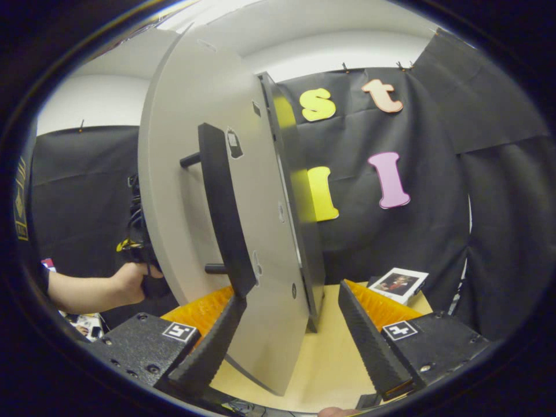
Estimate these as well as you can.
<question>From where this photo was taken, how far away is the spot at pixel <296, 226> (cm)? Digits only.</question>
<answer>44.4</answer>
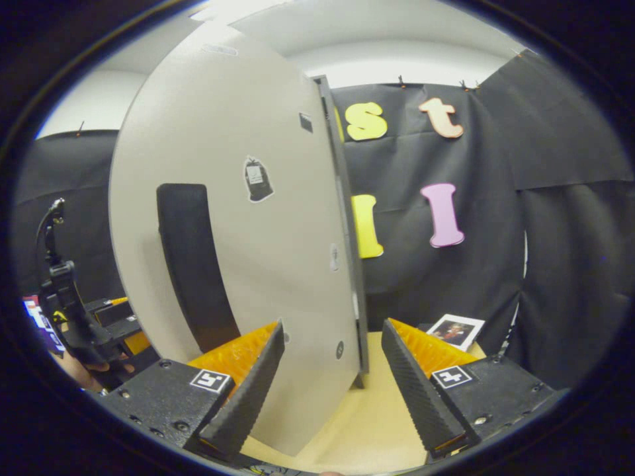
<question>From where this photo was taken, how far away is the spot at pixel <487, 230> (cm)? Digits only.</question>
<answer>73.3</answer>
